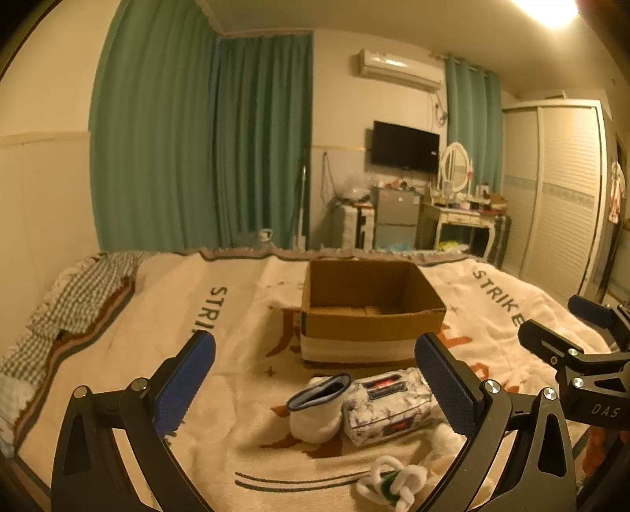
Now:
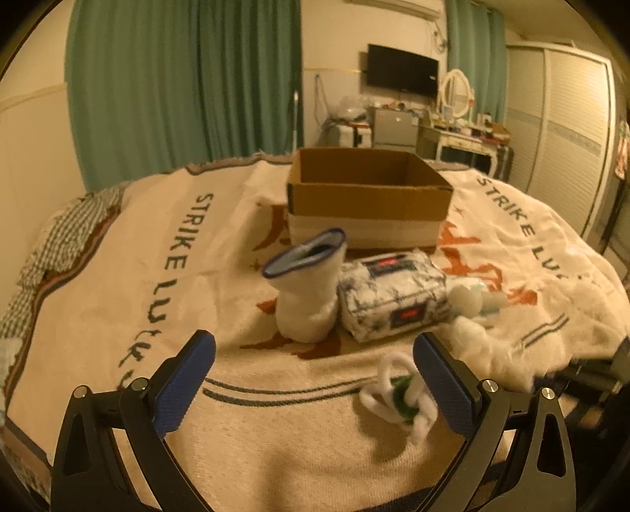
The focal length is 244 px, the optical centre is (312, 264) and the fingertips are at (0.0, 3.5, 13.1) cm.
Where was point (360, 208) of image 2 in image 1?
[363, 334]
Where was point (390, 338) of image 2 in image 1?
[382, 442]
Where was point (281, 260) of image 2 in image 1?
[300, 397]
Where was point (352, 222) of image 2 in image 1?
[355, 344]
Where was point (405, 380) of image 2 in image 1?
[391, 476]
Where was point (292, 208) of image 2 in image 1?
[304, 331]
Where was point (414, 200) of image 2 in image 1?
[411, 323]
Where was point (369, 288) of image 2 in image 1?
[367, 409]
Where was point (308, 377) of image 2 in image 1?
[315, 471]
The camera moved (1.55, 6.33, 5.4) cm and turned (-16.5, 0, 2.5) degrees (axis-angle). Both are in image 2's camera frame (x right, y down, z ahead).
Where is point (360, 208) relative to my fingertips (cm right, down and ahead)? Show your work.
Match in image 1: (363, 334)
Lens distortion: too large to triangulate
Depth ≈ 28.1 cm
Right of the camera ≈ 5.7 cm
Down from the camera ≈ -6.7 cm
From the fingertips = (right, down, depth) − fingertips = (5.7, -6.7, 28.1) − (0.0, 3.5, 13.1) = (5.7, -10.2, 15.0) cm
Between the fingers? no
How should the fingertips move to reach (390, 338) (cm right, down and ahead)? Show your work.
Match in image 1: (382, 442)
Lens distortion: too large to triangulate
Depth ≈ 22.5 cm
Right of the camera ≈ 7.7 cm
Down from the camera ≈ 7.3 cm
From the fingertips = (right, down, depth) − fingertips = (7.7, 7.3, 22.5) − (0.0, 3.5, 13.1) = (7.7, 3.8, 9.4) cm
Between the fingers? no
